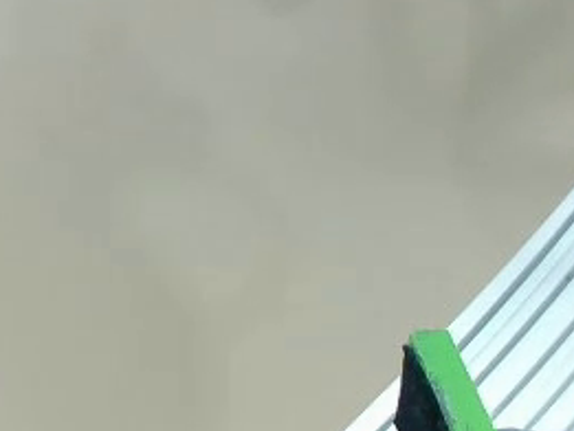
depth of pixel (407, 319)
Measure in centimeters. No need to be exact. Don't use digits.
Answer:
Forty-eight centimetres.
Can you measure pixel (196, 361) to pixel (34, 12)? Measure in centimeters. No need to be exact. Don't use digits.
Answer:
Twenty-four centimetres.
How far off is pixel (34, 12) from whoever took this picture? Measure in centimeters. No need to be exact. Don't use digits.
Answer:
Forty-seven centimetres.
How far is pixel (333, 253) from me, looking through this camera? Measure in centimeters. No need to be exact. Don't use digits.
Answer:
Forty-eight centimetres.
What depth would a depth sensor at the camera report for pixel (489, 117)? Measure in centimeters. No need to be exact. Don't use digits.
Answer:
Forty-eight centimetres.
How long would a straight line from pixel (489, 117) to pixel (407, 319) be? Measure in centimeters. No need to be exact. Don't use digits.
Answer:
Thirteen centimetres.
